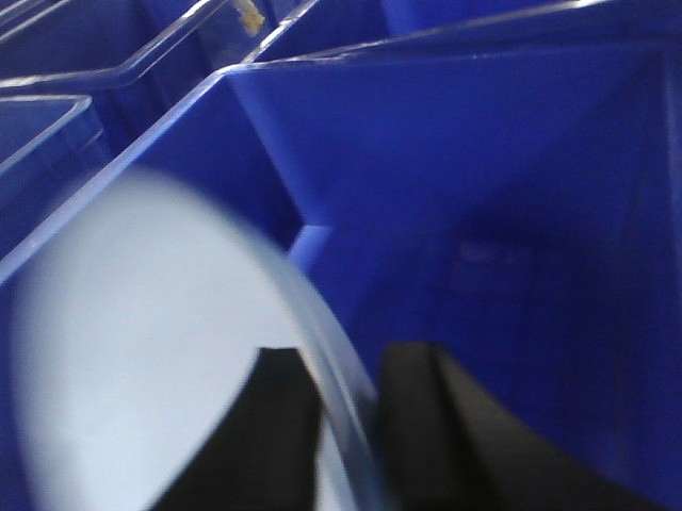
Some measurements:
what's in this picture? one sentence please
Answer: a blurry white rounded object and dark gripper fingers are up close in front of some blue bins.
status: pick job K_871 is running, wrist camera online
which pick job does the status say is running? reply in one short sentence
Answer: the running pick job is K_871.
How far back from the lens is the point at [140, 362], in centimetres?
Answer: 18.4
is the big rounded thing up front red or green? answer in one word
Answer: white
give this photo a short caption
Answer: close-up view into blue bins
